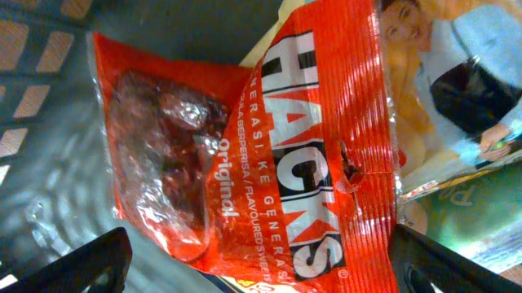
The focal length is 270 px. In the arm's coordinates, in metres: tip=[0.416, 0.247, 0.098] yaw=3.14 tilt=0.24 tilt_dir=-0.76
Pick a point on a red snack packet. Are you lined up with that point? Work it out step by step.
Red snack packet: pixel (259, 199)
Spot straight below the gripper: (262, 230)
Offset right in the image: about -0.001 m
Offset up in the image: about 0.013 m
Image right, in the arm's axes = (cos(yaw), sin(yaw)) = (cos(3.14), sin(3.14)) = (-1.000, 0.002)
Image up, in the arm's axes = (-sin(yaw), cos(yaw)) = (-0.002, -1.000)
Move = offset right * image right + offset up * image up = -0.001 * (-1.000, 0.002) + 0.013 * (-0.002, -1.000) = (0.001, -0.013) m
Target = tip + move = (0.416, 0.247) + (0.001, -0.013) = (0.417, 0.234) m
Distance to move = sqrt(0.001^2 + (-0.013)^2) = 0.013 m
Lined up (within 0.02 m)? 0.013 < 0.02, so yes
